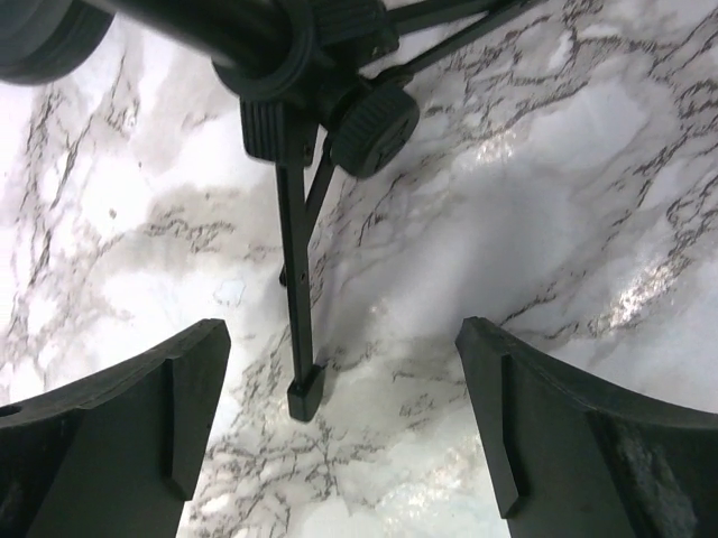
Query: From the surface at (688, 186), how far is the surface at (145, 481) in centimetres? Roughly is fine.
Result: 16 cm
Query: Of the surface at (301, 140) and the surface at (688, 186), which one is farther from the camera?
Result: the surface at (688, 186)
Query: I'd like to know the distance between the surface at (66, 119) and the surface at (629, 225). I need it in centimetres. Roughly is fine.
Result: 22 cm
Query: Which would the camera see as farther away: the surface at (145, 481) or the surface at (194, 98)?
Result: the surface at (194, 98)
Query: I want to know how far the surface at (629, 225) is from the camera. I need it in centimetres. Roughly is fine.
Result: 14 cm
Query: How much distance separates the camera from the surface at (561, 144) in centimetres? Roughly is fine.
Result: 14 cm
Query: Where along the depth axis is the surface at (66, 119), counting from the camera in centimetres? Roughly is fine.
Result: 19 cm
